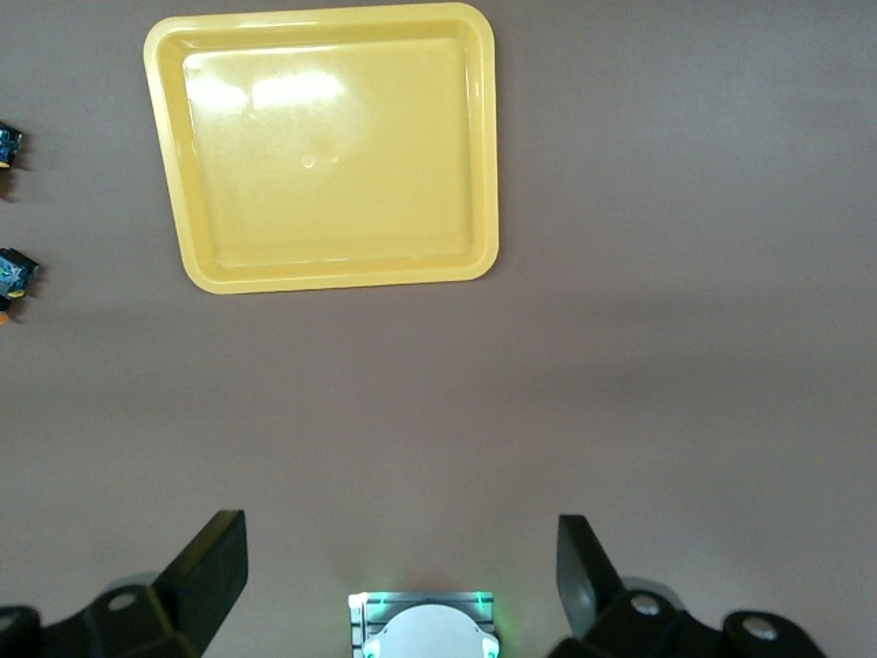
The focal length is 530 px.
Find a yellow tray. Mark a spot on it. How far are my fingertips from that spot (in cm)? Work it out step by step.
Where the fingertips would meet: at (407, 524), depth ≈ 16.4 cm
Yellow tray: at (326, 136), depth ≈ 55.1 cm
Ahead = object depth - fingertip depth = 55.1 - 16.4 = 38.7 cm
Right of the fingertips ≈ -10.9 cm
Down from the fingertips ≈ -26.3 cm
Straight-line distance = √(ahead² + right² + down²) = √(38.7² + (-10.9)² + (-26.3)²) = 48.0 cm
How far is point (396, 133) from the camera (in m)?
0.551
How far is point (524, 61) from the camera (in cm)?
53.3
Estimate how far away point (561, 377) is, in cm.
63.2
